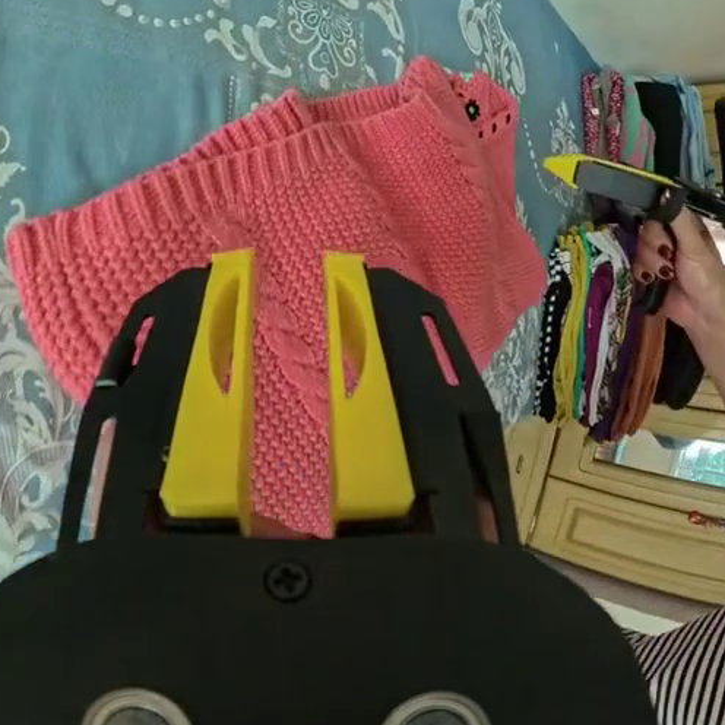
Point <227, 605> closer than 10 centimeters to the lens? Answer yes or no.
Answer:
Yes.
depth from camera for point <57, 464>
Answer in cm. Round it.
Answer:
22 centimeters.
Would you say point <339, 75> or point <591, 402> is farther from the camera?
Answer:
Point <591, 402>.
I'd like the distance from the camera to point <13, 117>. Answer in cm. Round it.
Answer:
15 centimeters.
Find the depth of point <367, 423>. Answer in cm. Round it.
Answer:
8 centimeters.
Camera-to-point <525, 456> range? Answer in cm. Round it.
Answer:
177 centimeters.
